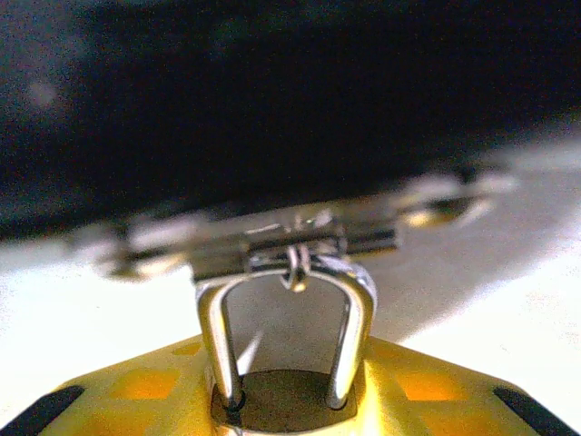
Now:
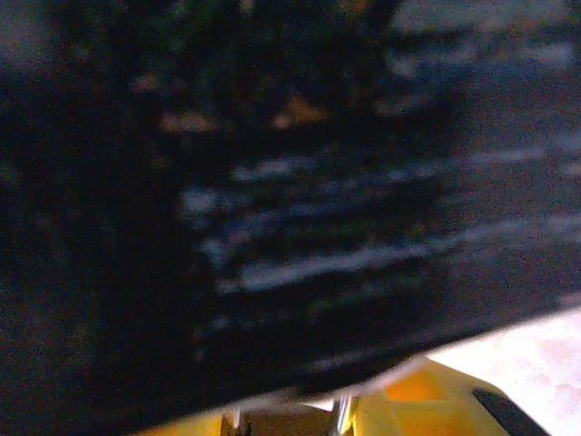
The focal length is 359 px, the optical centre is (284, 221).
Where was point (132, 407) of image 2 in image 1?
on the gripper
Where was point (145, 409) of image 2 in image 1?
on the gripper
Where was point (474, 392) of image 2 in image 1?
on the gripper
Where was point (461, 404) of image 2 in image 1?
on the gripper
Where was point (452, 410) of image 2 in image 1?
on the gripper
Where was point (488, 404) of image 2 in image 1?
on the gripper
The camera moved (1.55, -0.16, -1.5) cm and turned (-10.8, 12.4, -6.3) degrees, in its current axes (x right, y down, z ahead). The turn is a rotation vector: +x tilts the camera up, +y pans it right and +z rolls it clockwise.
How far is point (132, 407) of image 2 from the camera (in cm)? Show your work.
In image 1: it moves with the camera, so can't triangulate
Depth by eye: about 3.7 cm
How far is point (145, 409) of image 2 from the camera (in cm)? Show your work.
In image 1: it moves with the camera, so can't triangulate
Depth by eye: about 3.8 cm
